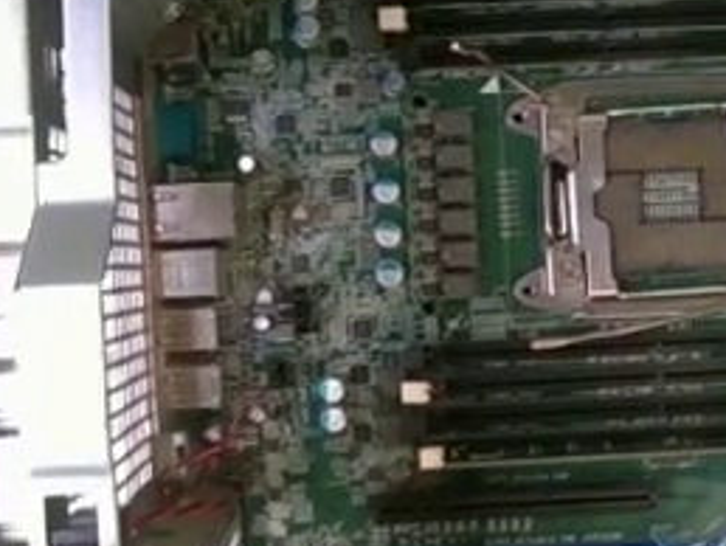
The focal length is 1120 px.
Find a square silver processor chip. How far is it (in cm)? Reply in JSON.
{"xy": [671, 173], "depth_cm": 35.5}
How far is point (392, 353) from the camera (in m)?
0.356
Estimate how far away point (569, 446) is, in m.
0.355
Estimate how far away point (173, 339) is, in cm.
34.0
